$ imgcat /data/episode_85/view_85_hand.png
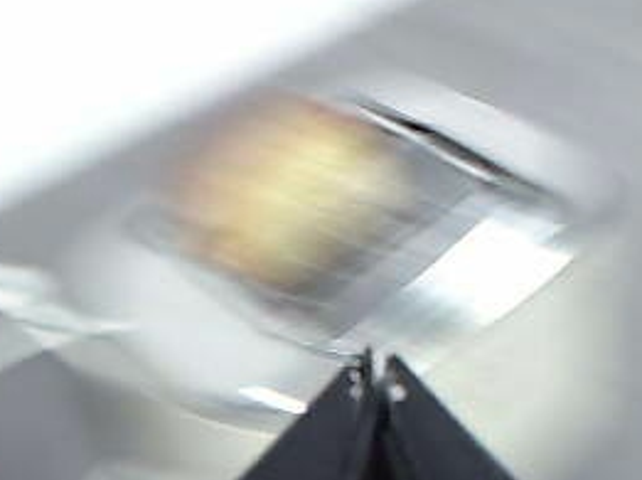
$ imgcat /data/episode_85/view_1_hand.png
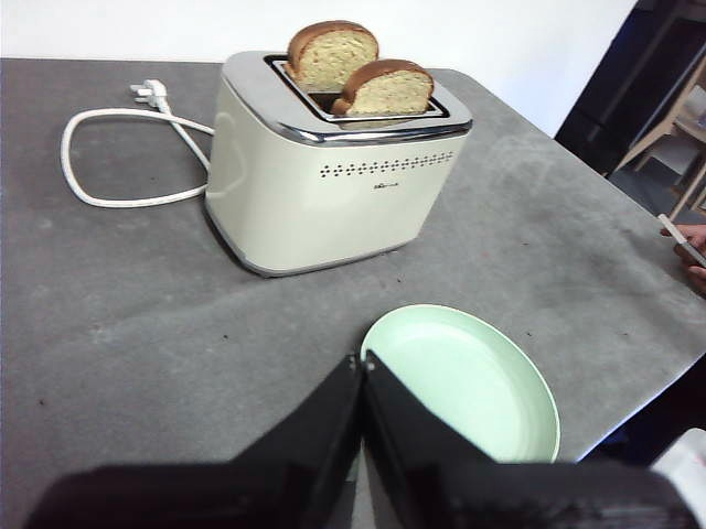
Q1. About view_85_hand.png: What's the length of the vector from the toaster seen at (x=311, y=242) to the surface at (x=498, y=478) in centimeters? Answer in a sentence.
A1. In the real scene, the toaster seen at (x=311, y=242) and the surface at (x=498, y=478) are separated by 45.4 centimetres, point to point.

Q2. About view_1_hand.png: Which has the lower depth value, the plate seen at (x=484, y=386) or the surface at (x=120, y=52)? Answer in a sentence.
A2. When the plate seen at (x=484, y=386) and the surface at (x=120, y=52) are compared by distance to the camera, the closer is the plate seen at (x=484, y=386).

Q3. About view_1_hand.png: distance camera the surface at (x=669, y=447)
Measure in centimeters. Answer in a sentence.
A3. The camera sees the surface at (x=669, y=447) at a depth of 53.8 centimetres.

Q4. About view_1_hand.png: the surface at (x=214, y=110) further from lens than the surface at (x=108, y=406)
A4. Yes

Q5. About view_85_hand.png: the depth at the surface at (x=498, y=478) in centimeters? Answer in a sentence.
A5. The z-distance from the camera to the surface at (x=498, y=478) is 9.9 centimetres.

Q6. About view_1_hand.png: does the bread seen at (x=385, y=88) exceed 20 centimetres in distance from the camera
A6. Yes

